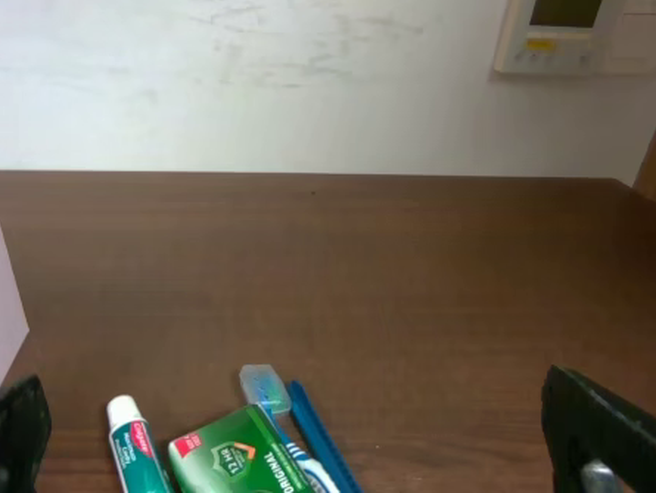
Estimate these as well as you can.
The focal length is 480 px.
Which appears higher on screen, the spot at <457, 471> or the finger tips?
In the photo, the finger tips appear higher than the spot at <457, 471>.
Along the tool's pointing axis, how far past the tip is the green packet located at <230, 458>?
3.8 in more.
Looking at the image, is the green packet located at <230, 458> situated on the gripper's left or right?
Left!
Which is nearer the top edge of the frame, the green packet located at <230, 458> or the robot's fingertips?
The robot's fingertips are closer to the top edge than the green packet located at <230, 458>.
